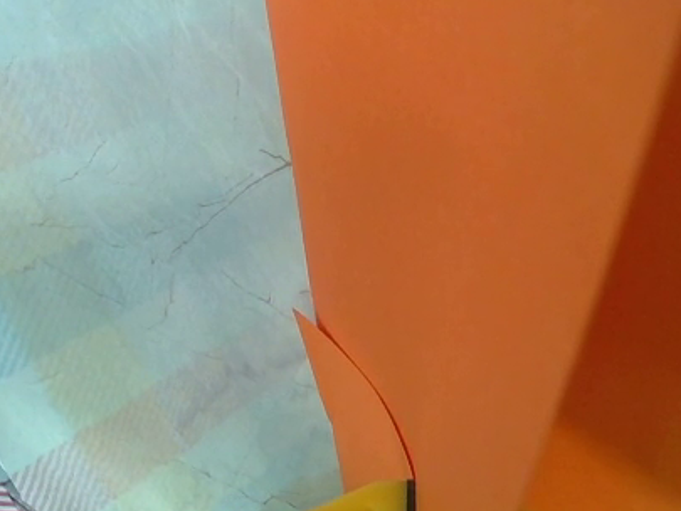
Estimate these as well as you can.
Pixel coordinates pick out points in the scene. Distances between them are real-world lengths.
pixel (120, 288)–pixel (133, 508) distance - 16.9 centimetres.
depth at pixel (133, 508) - 33.3 centimetres.
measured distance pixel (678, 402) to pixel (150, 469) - 24.5 centimetres.
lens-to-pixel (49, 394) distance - 34.6 centimetres.
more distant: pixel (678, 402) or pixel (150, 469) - Pixel (150, 469).
